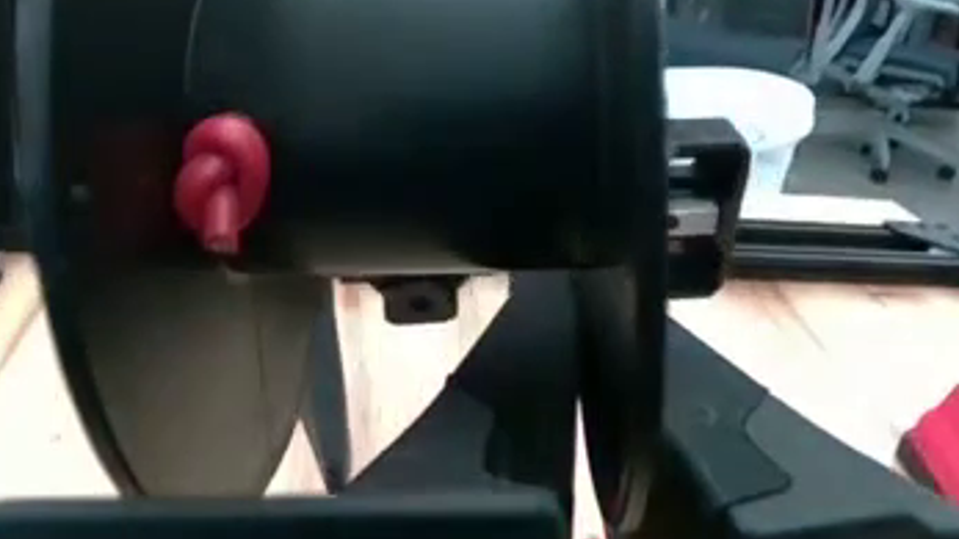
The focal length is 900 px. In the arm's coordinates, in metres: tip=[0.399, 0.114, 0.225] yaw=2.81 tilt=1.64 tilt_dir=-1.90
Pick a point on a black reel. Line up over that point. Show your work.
Black reel: at (310, 123)
Where the gripper would land: (583, 308)
Error right in the image ≈ -0.032 m
Error up in the image ≈ -0.005 m (measured in the arm's xy plane; from this camera angle, the point appears above the landing spot)
Image right, in the arm's axes = (cos(yaw), sin(yaw)) = (cos(2.81), sin(2.81)) = (-0.946, 0.326)
Image up, in the arm's axes = (-sin(yaw), cos(yaw)) = (-0.326, -0.946)
Move = error right · image right + error up · image up = -0.032 · (-0.946, 0.326) + (-0.005) · (-0.326, -0.946) = (0.032, -0.006) m
Goal = tip + move = (0.399, 0.114) + (0.032, -0.006) = (0.431, 0.108) m
Distance to move = √(0.032² + (-0.006)²) = 0.033 m
Lined up to begin with (within 0.02 m)? 0.033 ≥ 0.02, so no
